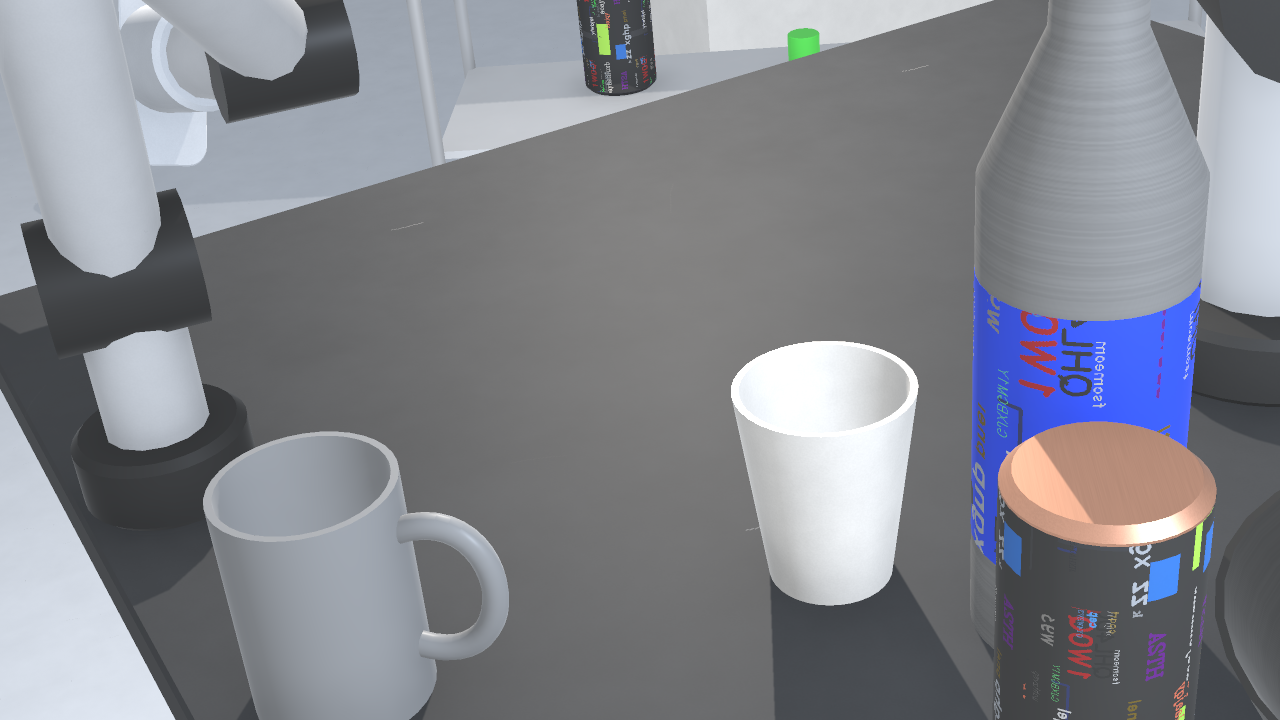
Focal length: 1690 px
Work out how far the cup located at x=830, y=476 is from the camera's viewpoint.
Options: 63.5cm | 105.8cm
63.5cm

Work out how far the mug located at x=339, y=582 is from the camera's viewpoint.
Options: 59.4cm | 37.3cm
59.4cm

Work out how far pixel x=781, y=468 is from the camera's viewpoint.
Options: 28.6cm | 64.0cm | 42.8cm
64.0cm

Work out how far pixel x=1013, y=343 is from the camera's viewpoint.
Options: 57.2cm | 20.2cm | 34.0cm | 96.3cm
57.2cm

